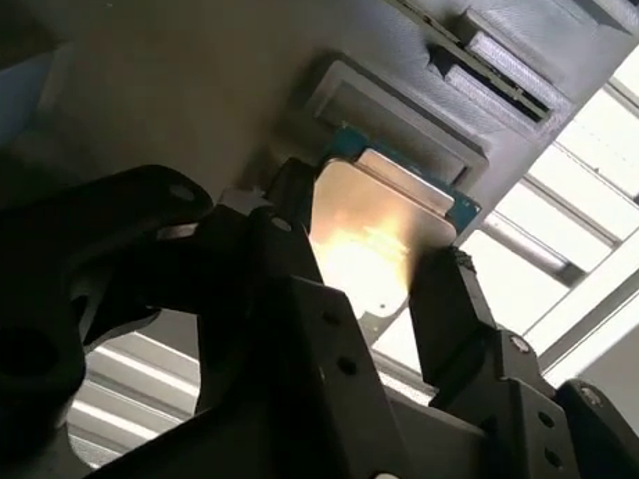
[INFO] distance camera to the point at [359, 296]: 15.5 cm.
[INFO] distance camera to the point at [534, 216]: 19.8 cm.
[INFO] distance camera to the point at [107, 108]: 17.8 cm.
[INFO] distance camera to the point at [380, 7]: 15.9 cm.
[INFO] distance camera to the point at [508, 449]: 8.1 cm.
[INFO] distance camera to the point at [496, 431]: 8.8 cm.
